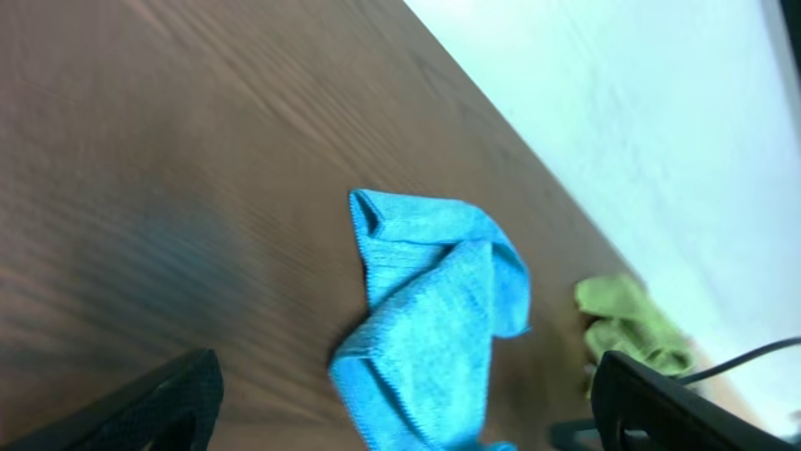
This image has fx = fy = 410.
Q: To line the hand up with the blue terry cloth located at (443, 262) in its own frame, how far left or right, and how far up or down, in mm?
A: The gripper should go 34 mm right and 103 mm down.
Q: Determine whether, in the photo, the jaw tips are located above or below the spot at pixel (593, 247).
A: The jaw tips appear below the spot at pixel (593, 247) in the photo.
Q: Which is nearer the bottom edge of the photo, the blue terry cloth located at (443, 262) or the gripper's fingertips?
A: The gripper's fingertips are nearer the bottom of the photo than the blue terry cloth located at (443, 262).
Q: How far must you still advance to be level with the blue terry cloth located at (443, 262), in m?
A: Around 0.218 m forward.
